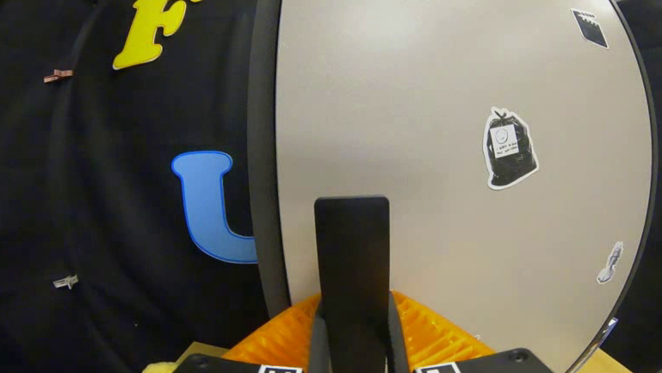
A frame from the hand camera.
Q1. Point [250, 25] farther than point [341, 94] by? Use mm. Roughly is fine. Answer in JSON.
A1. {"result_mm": 452}

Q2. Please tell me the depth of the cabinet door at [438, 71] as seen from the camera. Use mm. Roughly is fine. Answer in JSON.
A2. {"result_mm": 139}

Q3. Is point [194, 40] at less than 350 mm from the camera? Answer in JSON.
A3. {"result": false}

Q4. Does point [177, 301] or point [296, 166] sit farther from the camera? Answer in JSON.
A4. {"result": "point [177, 301]"}

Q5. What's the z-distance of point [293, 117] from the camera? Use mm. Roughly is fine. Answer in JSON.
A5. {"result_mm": 141}

